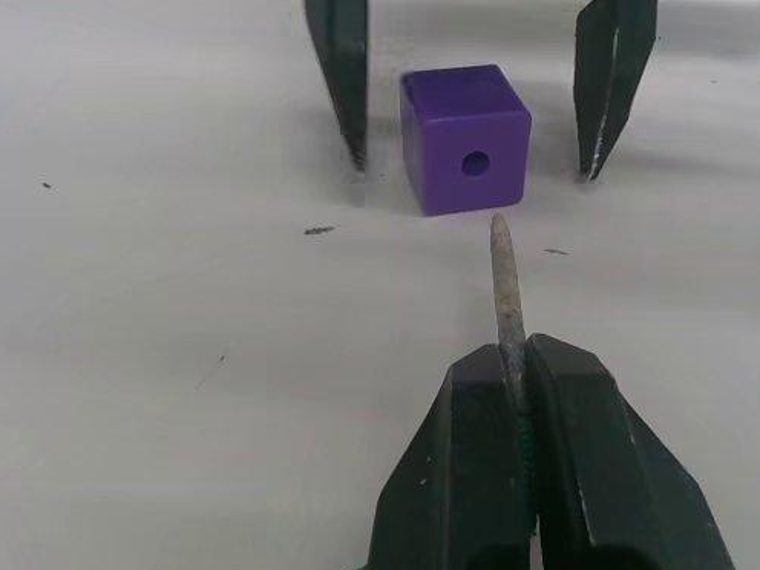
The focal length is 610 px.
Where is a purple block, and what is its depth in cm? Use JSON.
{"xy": [468, 137], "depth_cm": 15.3}
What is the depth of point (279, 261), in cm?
15.1
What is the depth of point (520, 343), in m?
0.100
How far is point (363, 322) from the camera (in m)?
0.136
